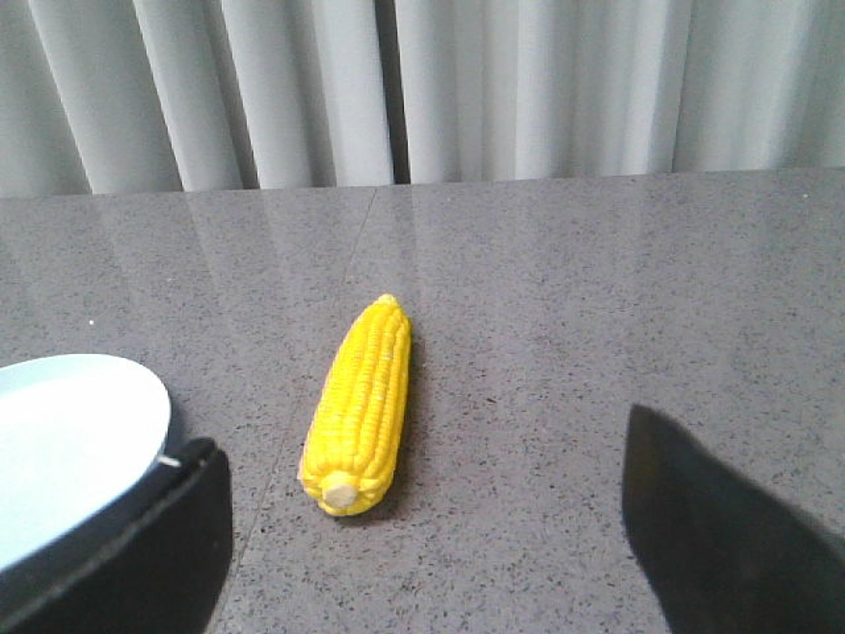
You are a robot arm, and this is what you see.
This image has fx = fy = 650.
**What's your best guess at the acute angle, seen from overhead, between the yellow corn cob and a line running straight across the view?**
83 degrees

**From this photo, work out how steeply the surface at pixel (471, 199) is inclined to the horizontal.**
0 degrees

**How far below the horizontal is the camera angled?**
33 degrees

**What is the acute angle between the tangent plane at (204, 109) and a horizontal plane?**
90 degrees

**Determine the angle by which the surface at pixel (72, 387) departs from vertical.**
65 degrees

